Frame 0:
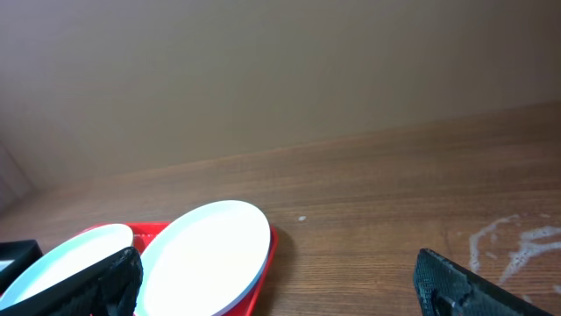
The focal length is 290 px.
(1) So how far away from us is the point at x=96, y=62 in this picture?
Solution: I'd say 24.9 inches.
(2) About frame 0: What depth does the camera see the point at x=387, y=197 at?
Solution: About 15.4 inches from the camera.
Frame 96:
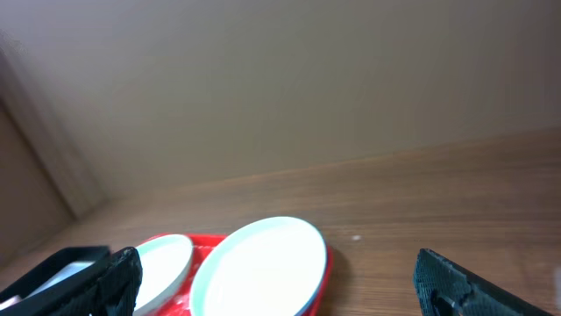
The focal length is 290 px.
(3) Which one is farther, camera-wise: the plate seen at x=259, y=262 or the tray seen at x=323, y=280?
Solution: The plate is more distant.
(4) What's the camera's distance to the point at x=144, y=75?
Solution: Estimated at 27.8 inches.
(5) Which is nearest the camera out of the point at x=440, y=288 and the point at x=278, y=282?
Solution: Pretty sure it's the point at x=440, y=288.
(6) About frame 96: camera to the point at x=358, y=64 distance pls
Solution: Close to 20.9 inches.
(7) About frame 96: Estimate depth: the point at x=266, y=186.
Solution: About 25.6 inches.
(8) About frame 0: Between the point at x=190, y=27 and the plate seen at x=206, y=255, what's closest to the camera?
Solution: That's the plate seen at x=206, y=255.
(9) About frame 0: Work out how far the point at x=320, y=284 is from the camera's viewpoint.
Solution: It's 11.7 inches away.
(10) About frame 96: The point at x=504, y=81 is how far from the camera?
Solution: About 18.5 inches from the camera.
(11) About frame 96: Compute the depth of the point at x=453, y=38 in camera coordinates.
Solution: Looks like 18.3 inches.
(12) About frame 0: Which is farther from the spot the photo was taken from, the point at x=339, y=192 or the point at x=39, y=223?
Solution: That's the point at x=39, y=223.
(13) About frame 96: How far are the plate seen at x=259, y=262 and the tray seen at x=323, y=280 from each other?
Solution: That's roughly 4.6 inches.
